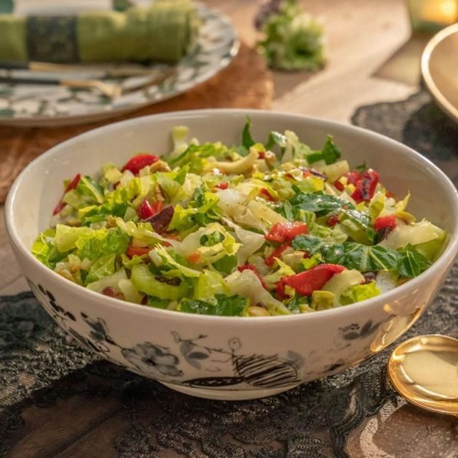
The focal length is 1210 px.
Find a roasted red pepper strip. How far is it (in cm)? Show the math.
Pixel: (309, 279)
Edges: (276, 291), (344, 267)
Size in pixels = sqrt((344 - 276)^2 + (291 - 267)^2) = 72 px
Physical size: about 3.6 cm
Depth = focal length * physical size / size in pixels = 1210 * 3.6 / 72 = 60.5 cm
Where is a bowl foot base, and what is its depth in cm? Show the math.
Pixel: (227, 392)
Edges: (161, 383), (297, 385)
Size in pixels = sqrt((297 - 161)^2 + (385 - 383)^2) = 136 px
Physical size: about 7.0 cm
Depth = focal length * physical size / size in pixels = 1210 * 7.0 / 136 = 62.3 cm
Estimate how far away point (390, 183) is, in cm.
73.1
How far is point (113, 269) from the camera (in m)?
0.62
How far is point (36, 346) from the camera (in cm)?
67.8
